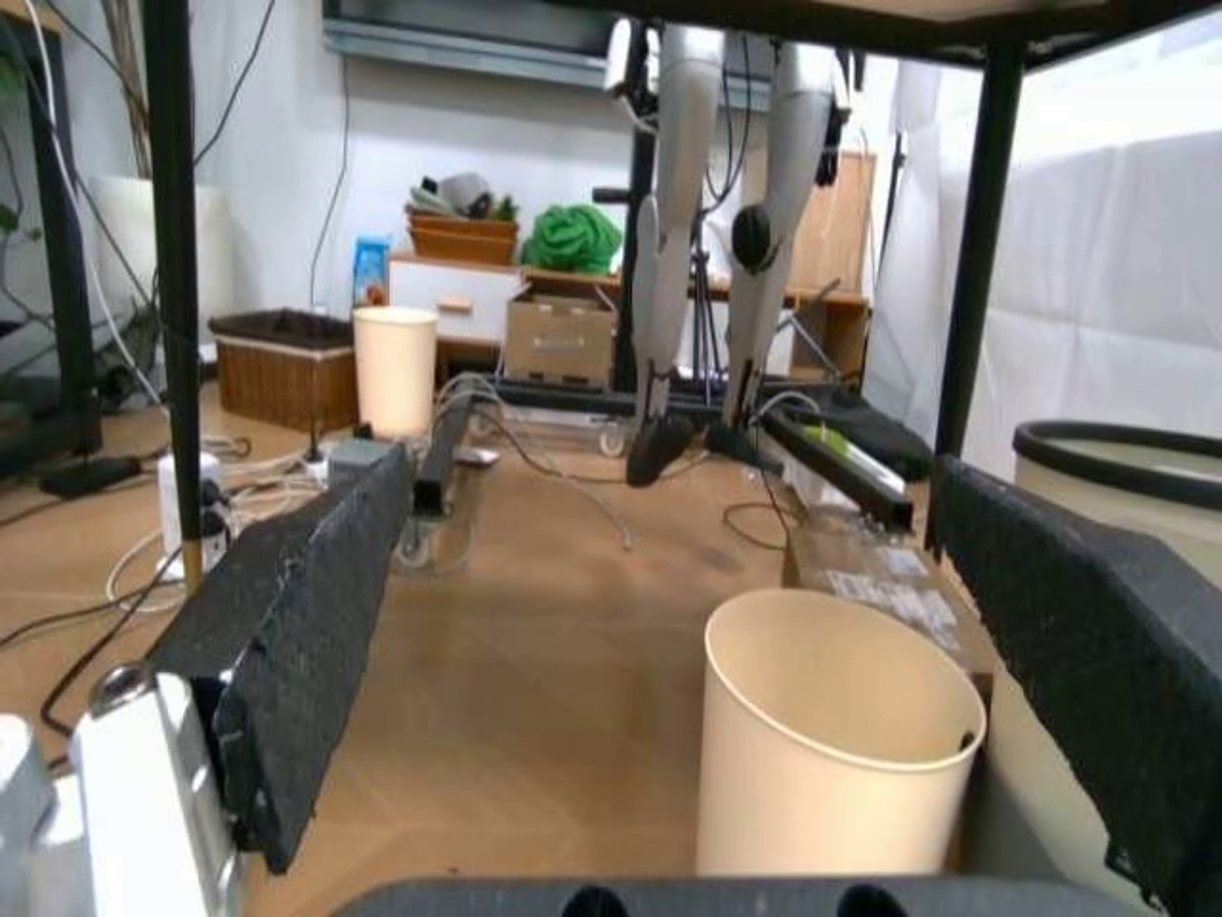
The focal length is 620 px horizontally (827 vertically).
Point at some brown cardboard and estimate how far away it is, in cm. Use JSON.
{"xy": [562, 335], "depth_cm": 212.0}
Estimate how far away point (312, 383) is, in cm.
180.4
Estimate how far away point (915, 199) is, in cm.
215.6
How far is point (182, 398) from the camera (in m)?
0.90
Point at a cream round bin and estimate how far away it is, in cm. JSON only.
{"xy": [396, 339], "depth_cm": 178.4}
